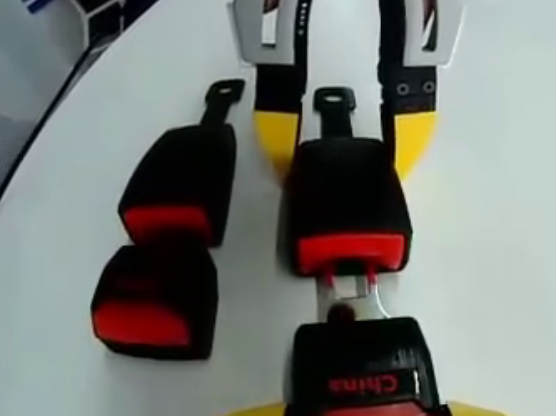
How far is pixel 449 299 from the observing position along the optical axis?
0.140 m

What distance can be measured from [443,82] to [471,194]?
127mm

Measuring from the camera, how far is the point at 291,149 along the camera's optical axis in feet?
0.565

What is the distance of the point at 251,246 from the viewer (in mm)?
172

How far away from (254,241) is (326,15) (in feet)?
1.066

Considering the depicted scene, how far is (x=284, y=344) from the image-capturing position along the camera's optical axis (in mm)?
137

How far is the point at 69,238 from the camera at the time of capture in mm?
193

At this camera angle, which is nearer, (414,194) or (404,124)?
(404,124)

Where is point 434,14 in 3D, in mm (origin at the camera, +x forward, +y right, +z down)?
(129, 63, -89)

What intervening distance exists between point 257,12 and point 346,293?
126mm

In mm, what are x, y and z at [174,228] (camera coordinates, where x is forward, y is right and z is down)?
(157, -47, 8)

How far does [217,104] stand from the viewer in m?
0.248

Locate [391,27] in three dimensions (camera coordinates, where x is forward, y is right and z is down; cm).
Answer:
(14.1, 4.6, -8.4)

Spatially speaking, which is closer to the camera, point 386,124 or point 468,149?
point 386,124

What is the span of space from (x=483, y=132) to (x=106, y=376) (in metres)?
0.269

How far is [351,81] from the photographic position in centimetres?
26.3

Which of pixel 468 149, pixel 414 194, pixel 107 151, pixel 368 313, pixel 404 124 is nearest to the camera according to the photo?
pixel 368 313

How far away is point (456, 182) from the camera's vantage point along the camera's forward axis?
0.186 meters

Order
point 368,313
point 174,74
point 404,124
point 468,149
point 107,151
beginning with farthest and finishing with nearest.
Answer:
point 174,74, point 107,151, point 468,149, point 404,124, point 368,313

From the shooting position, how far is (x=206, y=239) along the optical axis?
16.0cm

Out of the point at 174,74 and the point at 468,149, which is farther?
the point at 174,74

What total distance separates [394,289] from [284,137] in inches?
3.44

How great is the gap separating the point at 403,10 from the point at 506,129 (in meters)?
0.144
